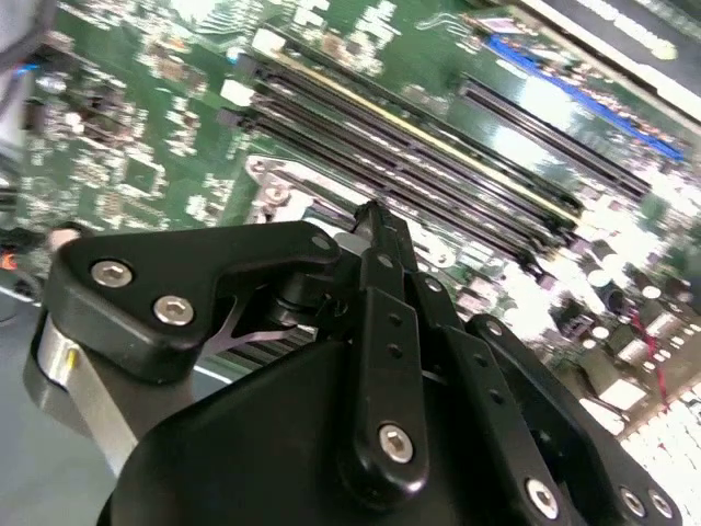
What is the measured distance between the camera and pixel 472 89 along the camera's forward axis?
160 millimetres

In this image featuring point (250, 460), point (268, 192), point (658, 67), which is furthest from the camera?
point (268, 192)

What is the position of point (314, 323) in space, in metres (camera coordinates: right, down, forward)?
(-0.009, 0.017, 0.115)

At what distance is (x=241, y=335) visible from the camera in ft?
0.343

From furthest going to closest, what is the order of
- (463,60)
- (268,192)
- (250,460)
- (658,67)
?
(268,192)
(463,60)
(658,67)
(250,460)

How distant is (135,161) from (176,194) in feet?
0.073

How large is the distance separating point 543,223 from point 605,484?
12.9cm

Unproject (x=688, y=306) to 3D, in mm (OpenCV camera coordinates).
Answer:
(159, 22, 201)

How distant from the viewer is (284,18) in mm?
161

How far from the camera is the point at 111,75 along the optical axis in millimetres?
175

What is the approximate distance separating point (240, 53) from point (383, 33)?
53 mm

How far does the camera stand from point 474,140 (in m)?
0.178

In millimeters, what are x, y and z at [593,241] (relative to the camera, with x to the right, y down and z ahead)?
(113, -8, 199)

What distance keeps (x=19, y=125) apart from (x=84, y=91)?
0.111 feet

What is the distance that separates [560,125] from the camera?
0.173 metres

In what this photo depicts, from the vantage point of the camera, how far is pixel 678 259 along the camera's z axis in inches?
7.89

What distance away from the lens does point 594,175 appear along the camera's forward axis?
0.174 m

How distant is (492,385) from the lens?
8.9 cm

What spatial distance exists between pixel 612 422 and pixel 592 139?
0.138 metres

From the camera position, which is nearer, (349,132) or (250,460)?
(250,460)

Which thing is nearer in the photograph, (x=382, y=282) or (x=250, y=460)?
(x=250, y=460)

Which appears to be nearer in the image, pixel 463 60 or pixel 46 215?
pixel 463 60

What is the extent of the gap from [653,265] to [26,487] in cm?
28.2
